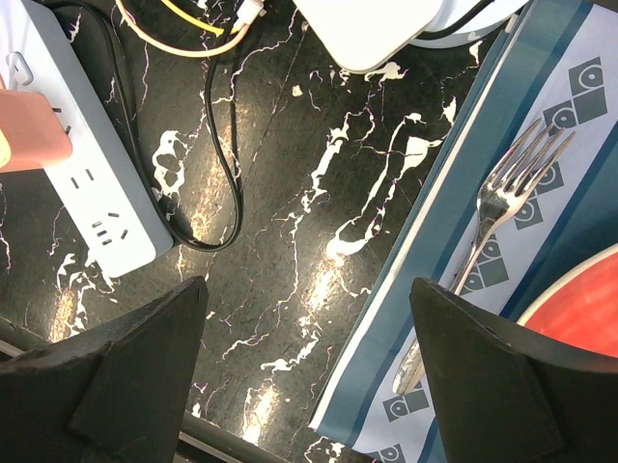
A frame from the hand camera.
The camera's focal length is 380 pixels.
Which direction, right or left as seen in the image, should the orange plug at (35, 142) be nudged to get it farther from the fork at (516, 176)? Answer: Left.
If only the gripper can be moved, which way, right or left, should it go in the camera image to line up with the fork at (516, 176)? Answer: Right.
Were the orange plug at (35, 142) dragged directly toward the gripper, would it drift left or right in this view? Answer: Right.
